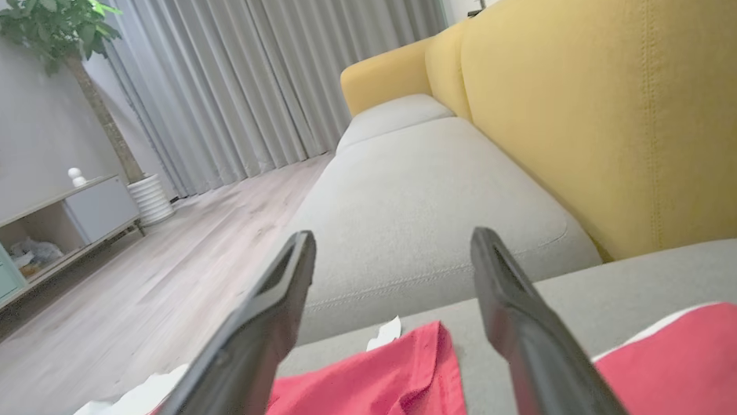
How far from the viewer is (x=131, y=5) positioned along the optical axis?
339.0 cm

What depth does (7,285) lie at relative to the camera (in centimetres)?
190.6

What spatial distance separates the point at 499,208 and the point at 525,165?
325mm

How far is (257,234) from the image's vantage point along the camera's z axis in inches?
81.13

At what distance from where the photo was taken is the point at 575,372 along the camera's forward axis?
0.208ft

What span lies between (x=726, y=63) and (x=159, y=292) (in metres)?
1.967

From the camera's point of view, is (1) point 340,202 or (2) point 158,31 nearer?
(1) point 340,202

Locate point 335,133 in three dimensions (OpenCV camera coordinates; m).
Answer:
(-0.302, -0.692, 3.649)

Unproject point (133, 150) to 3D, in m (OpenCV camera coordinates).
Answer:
(-2.109, -0.515, 3.552)

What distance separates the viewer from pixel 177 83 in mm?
3588

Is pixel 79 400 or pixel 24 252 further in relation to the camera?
pixel 24 252

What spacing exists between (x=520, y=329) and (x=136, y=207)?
3291 mm

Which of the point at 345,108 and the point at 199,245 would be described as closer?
the point at 199,245

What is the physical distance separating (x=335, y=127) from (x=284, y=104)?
1.633ft

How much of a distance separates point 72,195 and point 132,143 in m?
1.298

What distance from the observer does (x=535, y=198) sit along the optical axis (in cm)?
60.2

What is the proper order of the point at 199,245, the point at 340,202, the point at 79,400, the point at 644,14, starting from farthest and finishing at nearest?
1. the point at 199,245
2. the point at 79,400
3. the point at 340,202
4. the point at 644,14

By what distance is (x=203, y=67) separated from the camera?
11.570 feet

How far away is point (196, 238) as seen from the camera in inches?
94.89

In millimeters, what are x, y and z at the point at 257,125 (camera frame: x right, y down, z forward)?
(-1035, -764, 3673)

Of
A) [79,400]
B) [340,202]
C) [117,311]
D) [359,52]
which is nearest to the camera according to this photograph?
[340,202]

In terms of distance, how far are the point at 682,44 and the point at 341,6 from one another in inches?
131.82

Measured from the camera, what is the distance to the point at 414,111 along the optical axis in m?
1.876
